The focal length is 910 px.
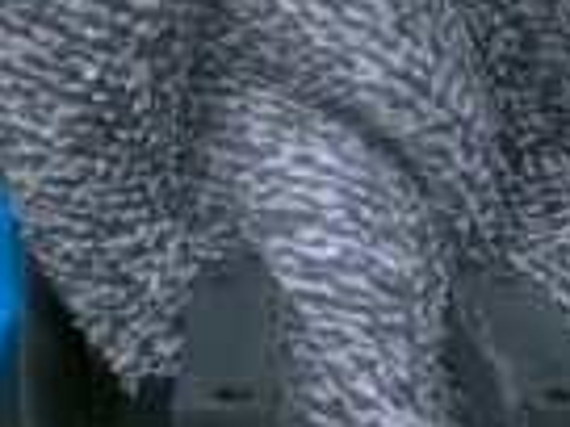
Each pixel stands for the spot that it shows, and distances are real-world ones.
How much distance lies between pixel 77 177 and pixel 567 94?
0.04m

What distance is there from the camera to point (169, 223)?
86mm

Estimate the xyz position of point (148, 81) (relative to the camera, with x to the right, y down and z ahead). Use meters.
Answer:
(-0.012, -0.011, 0.079)

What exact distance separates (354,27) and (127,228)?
27 millimetres

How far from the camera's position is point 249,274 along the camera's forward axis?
0.08 metres

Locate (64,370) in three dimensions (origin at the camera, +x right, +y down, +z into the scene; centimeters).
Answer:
(-2.5, 1.8, 10.3)

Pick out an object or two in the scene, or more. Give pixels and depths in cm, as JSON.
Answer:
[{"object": "bunched grey terry cloth", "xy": [396, 90], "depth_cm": 8.3}]

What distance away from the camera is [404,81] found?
83 millimetres

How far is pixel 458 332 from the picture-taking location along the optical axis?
3.11 inches

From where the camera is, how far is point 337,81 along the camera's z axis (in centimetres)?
8.4

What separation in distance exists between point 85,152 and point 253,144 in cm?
1.6

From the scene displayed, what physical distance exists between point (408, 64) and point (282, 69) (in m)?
0.01

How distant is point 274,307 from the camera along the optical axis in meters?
0.08

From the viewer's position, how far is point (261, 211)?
84mm

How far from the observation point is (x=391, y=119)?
0.08m
